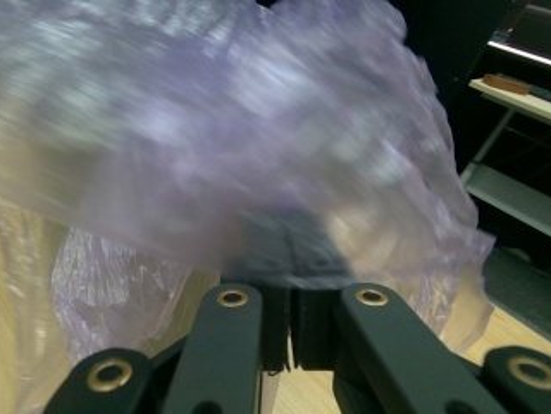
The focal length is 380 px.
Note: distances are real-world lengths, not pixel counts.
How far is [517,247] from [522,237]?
0.194 feet

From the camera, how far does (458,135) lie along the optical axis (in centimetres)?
175.0

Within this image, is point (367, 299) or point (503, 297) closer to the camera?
point (367, 299)

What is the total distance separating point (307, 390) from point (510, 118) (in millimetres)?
1735

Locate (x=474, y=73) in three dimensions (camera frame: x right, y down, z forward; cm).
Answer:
(77.3, -52.3, 151.8)

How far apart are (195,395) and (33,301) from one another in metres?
0.281

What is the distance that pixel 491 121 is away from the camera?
1685 mm

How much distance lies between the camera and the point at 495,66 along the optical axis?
161.9cm

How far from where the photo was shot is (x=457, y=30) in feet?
5.110

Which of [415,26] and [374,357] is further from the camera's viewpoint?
[415,26]

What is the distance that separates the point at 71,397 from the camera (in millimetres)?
47

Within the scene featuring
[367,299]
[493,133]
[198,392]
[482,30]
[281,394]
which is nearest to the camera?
[198,392]

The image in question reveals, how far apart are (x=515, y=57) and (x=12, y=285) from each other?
187.4cm

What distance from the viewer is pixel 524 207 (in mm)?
1744

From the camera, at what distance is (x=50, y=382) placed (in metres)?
0.231

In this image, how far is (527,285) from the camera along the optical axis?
1.758m

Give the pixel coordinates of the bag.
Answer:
[167,130]

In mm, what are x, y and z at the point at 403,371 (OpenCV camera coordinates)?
(17, 23, 52)
